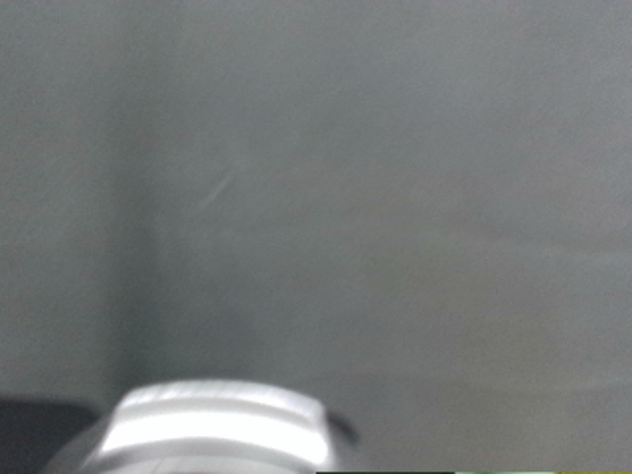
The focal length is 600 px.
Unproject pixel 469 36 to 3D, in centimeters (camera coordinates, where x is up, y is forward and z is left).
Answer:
(13.1, 39.8, -9.4)

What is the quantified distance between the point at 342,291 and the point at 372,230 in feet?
0.175

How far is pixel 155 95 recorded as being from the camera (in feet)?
1.262

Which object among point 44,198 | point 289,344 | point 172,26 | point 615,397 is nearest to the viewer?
point 172,26

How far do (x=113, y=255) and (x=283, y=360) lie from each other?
0.150 meters

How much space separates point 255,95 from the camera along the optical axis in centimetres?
38.8

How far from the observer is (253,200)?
413mm

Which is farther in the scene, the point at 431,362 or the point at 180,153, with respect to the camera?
the point at 431,362

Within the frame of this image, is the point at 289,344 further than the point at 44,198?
Yes

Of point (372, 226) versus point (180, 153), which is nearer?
point (180, 153)

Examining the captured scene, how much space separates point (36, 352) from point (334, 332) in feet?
0.737

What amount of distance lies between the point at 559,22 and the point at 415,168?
5.19 inches

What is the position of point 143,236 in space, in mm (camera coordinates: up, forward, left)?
(0, 420, 126)

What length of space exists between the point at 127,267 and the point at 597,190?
344 mm

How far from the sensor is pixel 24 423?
28.6 cm

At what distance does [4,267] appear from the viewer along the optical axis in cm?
42.6

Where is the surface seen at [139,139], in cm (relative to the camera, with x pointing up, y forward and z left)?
(6.3, 39.5, 12.1)

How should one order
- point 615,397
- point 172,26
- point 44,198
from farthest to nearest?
point 615,397, point 44,198, point 172,26

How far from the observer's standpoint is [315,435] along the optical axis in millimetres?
151

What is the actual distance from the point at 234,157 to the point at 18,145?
13.9 cm

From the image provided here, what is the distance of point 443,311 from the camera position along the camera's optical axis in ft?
1.574

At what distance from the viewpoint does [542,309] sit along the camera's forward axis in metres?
0.482

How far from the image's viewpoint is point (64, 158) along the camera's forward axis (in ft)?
1.317
